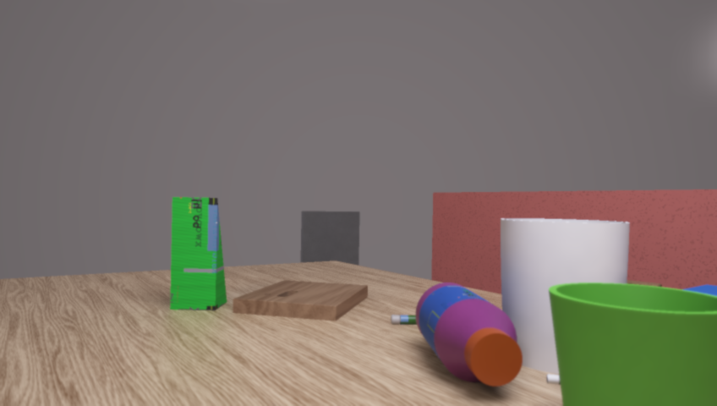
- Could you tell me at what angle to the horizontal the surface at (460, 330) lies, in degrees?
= 59
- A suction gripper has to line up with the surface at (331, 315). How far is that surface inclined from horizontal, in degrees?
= 90
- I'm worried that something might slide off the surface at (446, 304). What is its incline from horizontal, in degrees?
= 38
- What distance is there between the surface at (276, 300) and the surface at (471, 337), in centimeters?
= 25
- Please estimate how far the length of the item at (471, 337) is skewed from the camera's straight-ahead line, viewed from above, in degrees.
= 4
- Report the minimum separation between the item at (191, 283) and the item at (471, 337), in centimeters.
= 22
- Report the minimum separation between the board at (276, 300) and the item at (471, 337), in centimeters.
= 11
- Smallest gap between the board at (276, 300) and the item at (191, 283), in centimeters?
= 2
